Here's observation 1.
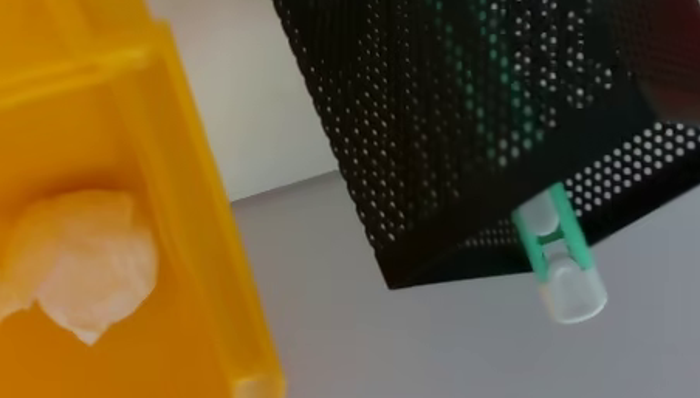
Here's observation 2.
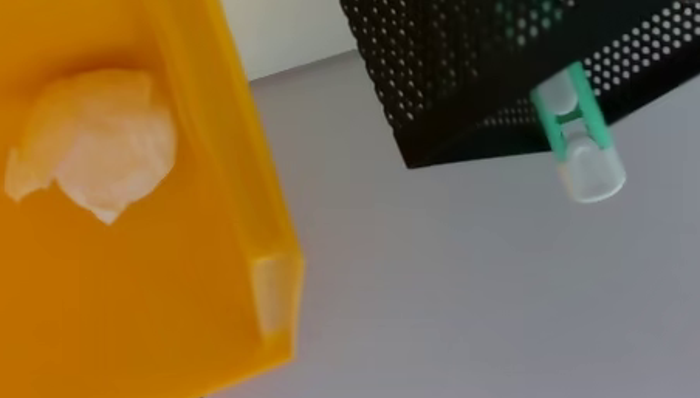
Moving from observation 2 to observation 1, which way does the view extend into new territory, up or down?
Up
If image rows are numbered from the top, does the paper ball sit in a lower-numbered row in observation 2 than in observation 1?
Yes
